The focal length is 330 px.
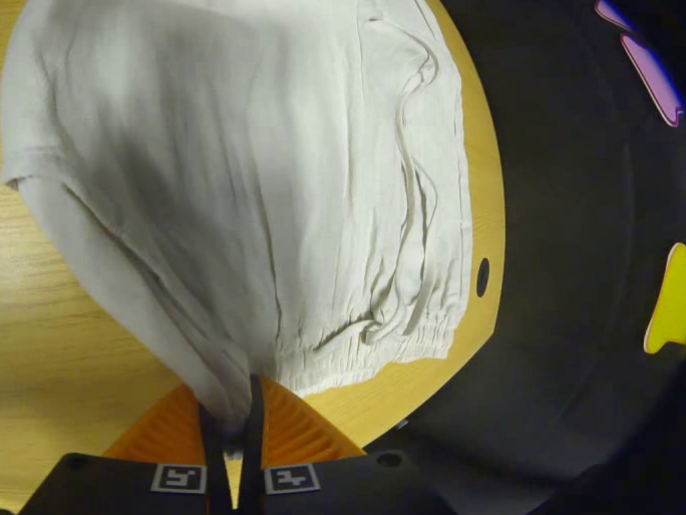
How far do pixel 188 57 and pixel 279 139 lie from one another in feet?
0.195

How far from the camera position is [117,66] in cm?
7.6

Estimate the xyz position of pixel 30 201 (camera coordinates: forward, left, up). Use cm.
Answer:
(6.2, 9.3, 1.9)

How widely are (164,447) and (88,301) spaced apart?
0.220 feet

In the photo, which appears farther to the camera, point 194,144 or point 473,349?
point 473,349

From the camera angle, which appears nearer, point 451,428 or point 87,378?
point 87,378

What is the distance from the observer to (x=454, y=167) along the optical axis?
0.969 feet

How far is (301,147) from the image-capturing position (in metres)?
0.146

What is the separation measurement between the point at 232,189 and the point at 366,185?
0.087 metres

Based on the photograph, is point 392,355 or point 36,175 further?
point 392,355

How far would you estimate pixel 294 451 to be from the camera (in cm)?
8.0

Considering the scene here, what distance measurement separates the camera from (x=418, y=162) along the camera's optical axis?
0.237 meters

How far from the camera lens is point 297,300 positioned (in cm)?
15.0

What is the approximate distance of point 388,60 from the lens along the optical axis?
0.204 m

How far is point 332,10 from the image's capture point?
158 mm

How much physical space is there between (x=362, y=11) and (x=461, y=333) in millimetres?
404

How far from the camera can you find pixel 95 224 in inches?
3.08

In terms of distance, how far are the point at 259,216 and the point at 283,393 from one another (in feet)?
0.277

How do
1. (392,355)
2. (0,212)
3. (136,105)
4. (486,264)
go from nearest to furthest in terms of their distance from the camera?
1. (0,212)
2. (136,105)
3. (392,355)
4. (486,264)

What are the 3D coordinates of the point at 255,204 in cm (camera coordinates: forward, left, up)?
(13.0, 3.6, 2.6)

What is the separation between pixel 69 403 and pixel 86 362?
25mm

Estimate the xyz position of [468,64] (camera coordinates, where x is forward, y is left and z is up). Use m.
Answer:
(0.432, -0.256, 0.350)

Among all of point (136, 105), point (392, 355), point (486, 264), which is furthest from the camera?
point (486, 264)
